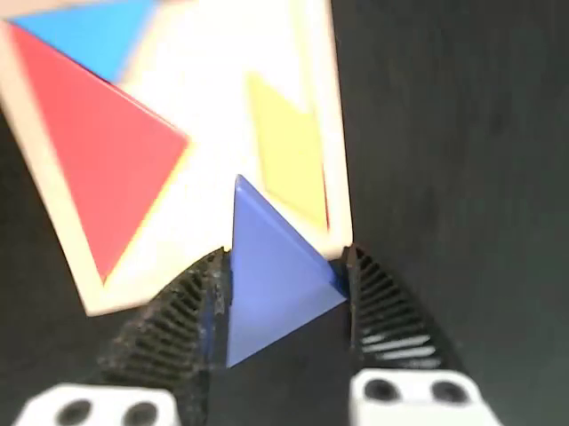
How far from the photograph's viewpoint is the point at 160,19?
0.478 feet

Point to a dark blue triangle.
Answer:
[275,276]

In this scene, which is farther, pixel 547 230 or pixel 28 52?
pixel 547 230

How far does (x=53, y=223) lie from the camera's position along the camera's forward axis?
0.526 feet

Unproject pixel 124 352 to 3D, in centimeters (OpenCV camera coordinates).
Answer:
(-3.3, 3.1, 8.7)

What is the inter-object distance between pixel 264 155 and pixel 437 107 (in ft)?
0.281

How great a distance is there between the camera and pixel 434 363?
8.2 centimetres

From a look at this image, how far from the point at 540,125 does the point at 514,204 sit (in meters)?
0.043

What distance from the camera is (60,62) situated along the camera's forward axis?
0.466ft

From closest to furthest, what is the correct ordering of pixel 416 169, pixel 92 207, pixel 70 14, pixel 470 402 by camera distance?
pixel 470 402
pixel 70 14
pixel 92 207
pixel 416 169

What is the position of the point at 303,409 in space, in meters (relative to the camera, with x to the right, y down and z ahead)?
(0.014, 0.115, 0.230)

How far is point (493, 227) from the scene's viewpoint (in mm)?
220

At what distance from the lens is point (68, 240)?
16.4cm

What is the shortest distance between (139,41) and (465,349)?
0.241m

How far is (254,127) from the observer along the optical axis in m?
0.168

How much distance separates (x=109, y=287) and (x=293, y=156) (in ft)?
0.321

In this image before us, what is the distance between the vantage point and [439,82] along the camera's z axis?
0.608 feet

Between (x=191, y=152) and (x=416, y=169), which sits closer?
(x=191, y=152)
